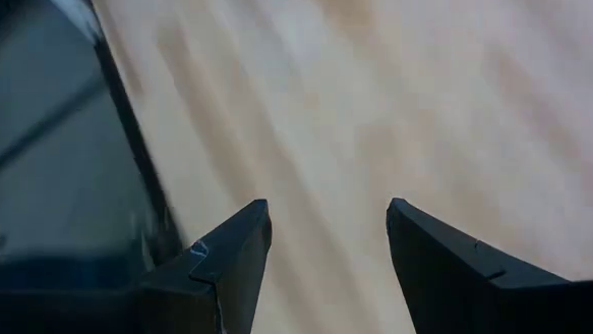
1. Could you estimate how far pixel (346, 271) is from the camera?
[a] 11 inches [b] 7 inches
[a] 11 inches
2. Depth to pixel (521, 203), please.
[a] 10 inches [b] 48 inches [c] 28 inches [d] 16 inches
[a] 10 inches
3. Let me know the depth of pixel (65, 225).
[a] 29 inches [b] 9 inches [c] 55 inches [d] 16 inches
[d] 16 inches
